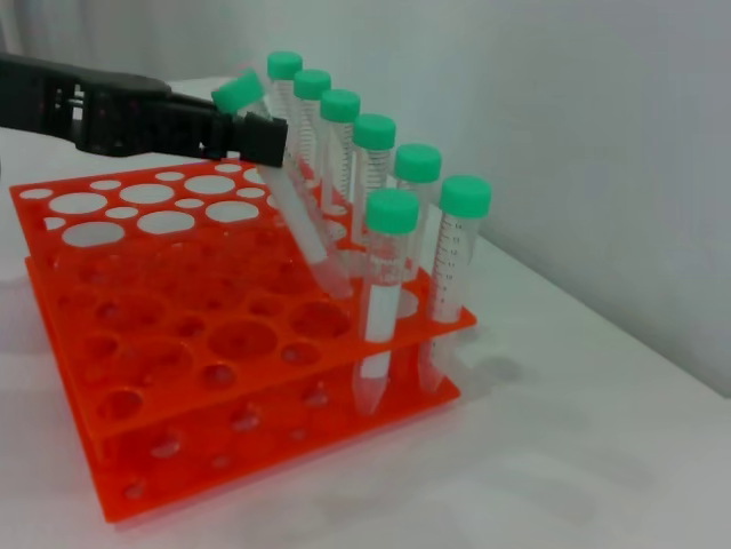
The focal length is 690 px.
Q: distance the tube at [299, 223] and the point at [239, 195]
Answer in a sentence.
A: A string stretched from the tube at [299, 223] to the point at [239, 195] would measure 4.9 in.
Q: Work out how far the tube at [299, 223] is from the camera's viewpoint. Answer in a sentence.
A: The camera is separated from the tube at [299, 223] by 12.0 in.
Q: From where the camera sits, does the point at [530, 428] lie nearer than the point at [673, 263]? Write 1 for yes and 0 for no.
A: 1
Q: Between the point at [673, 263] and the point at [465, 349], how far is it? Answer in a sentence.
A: Going straight from the point at [465, 349] to the point at [673, 263] covers 5.1 in.
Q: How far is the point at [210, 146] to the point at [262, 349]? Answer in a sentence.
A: The distance of the point at [210, 146] from the point at [262, 349] is about 3.6 in.
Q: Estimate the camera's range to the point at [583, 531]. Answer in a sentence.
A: As far as I can tell, the point at [583, 531] is 11.9 in from the camera.
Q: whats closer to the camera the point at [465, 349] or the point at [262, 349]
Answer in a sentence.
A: In the comparison between the point at [465, 349] and the point at [262, 349], the closer to the camera is the point at [262, 349].
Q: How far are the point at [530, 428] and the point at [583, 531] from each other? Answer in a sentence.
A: The distance from the point at [530, 428] to the point at [583, 531] is 2.4 in.
